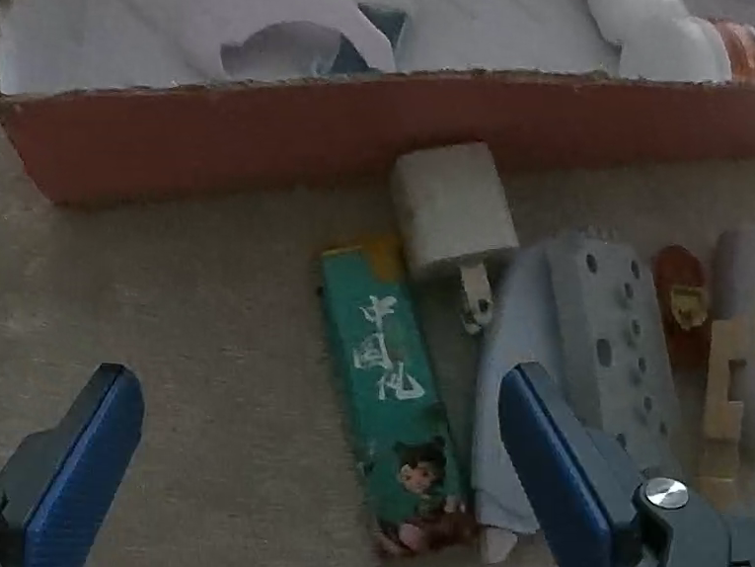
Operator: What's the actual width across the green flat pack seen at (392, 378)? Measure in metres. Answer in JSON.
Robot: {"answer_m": 0.022}
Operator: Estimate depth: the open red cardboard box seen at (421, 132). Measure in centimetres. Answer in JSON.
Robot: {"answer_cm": 14.4}
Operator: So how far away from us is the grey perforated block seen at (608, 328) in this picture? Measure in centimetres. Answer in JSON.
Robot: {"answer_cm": 13.6}
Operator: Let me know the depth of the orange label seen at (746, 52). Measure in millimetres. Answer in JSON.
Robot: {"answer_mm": 159}
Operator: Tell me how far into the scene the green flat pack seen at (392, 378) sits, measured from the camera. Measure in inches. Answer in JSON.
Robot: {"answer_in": 5.3}
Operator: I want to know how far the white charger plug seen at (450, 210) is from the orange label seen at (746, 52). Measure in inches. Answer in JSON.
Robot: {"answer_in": 4.8}
